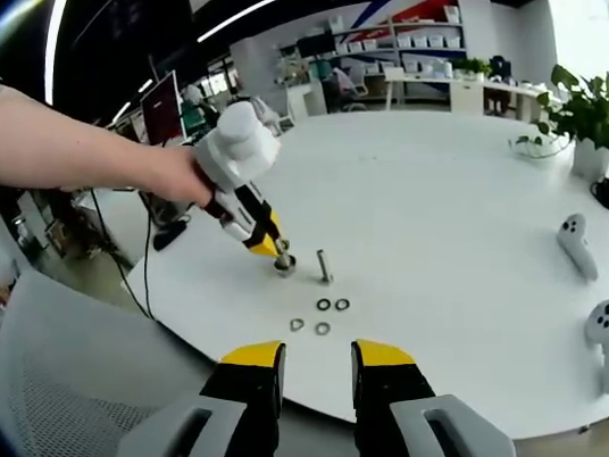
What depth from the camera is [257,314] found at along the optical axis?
0.327 meters

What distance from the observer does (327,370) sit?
0.238 m

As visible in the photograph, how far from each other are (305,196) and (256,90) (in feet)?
17.386

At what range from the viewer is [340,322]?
285mm

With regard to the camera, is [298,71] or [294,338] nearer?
[294,338]

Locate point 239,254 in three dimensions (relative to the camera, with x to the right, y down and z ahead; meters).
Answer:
(-0.125, 0.049, 0.450)

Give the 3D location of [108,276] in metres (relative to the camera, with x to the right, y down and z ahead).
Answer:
(-2.366, 0.552, 2.142)

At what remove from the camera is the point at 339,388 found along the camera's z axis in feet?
0.711

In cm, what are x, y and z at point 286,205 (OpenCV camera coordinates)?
(-4.0, -5.3, 54.2)

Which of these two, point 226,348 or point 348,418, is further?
point 226,348

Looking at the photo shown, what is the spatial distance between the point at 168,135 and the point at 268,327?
2.535 ft

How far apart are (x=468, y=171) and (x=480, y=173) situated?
0.031 metres

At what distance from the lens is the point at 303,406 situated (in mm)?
208

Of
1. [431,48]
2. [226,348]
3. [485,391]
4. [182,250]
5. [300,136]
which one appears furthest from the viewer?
[431,48]

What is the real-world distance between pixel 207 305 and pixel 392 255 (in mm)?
308

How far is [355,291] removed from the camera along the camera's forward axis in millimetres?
316

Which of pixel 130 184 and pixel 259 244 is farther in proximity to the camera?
pixel 259 244

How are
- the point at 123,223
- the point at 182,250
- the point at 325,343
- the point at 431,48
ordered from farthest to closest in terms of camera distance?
the point at 431,48 > the point at 123,223 > the point at 182,250 > the point at 325,343

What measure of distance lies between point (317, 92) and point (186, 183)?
13.488 ft

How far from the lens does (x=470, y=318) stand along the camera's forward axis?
228mm

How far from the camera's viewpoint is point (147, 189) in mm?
222

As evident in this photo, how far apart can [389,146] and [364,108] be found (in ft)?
13.730

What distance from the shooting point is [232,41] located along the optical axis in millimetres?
4104
